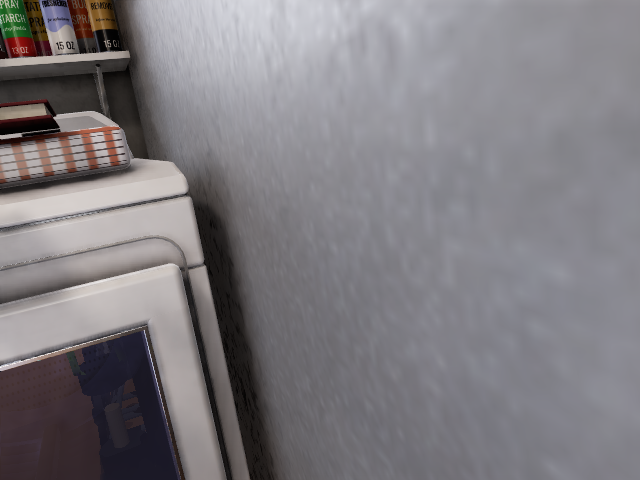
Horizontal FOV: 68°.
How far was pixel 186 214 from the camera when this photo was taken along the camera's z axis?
2.099 feet

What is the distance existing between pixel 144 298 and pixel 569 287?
0.527m

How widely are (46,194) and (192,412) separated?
34.4 cm

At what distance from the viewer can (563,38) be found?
165mm

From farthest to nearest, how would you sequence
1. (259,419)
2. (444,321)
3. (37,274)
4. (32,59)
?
(32,59) → (259,419) → (37,274) → (444,321)

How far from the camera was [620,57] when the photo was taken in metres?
0.150

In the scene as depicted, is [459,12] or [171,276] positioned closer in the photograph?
[459,12]

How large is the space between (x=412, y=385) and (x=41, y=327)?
0.457 m

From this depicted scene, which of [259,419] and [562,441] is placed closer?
[562,441]

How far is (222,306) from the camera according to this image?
90.0 cm

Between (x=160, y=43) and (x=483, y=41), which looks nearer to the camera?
(x=483, y=41)

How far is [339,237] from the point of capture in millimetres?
365

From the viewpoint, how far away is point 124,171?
0.666 metres

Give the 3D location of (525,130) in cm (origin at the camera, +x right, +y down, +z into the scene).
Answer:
(8.2, -4.4, 18.8)

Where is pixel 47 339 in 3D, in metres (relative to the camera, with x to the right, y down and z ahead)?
(-0.323, 0.118, 0.561)

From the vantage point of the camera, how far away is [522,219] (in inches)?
7.87

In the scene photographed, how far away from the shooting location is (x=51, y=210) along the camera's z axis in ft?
1.885

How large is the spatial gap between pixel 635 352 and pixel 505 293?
0.194ft

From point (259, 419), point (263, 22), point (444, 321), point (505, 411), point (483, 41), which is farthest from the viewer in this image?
point (259, 419)

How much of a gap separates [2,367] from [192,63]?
1.495ft

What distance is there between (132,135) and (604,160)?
148.2cm

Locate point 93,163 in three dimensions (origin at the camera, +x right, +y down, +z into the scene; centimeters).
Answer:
(-30.4, -10.3, 63.5)

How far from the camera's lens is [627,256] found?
16.2cm
